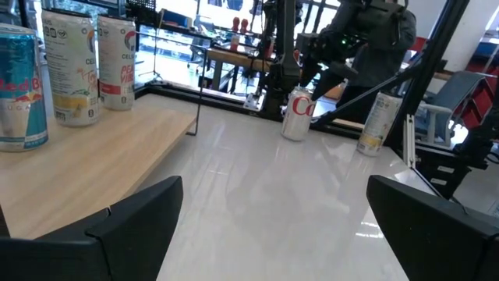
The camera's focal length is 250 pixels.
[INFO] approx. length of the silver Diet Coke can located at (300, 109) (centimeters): 12.4
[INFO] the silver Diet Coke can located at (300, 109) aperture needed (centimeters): 6.3
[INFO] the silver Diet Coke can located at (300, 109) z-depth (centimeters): 58.9
